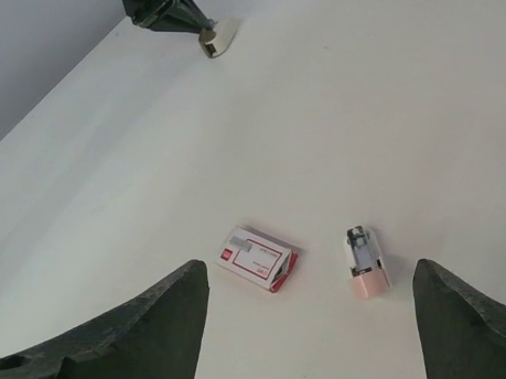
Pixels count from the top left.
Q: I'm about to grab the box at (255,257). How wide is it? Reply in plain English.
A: Around 40 mm, I'd say.
